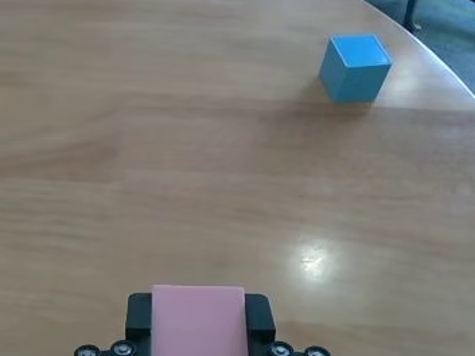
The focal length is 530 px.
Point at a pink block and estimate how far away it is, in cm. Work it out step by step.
Position in the image: (199, 344)
Edge pixels: (151, 333), (245, 333)
Size in pixels = 245 − 151 = 94 px
True size ≈ 2.8 cm
Distance from the camera = focal length × true size ÷ size in pixels = 530 × 2.8 ÷ 94 = 15.8 cm
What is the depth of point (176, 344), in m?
0.16
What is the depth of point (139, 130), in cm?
32.2
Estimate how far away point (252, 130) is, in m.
0.32
